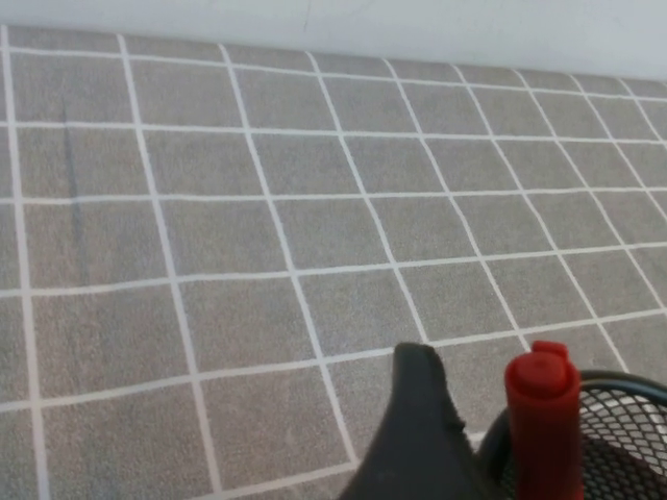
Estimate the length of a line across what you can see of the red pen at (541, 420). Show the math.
Real size ~ 1.1 cm
Edge pixels: (510, 421), (578, 419)
Size in pixels = sqrt((578 - 510)**2 + (421 - 419)**2) = 68 px
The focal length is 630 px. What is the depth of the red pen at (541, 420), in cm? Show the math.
Depth = focal length * real size / size in pixels = 630 * 1.1 / 68 = 10.2 cm
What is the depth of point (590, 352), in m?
0.282
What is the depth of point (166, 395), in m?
0.210
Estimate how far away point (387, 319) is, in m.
0.256
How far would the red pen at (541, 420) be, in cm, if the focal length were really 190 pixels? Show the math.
Depth = focal length * real size / size in pixels = 190 * 1.1 / 68 = 3.1 cm
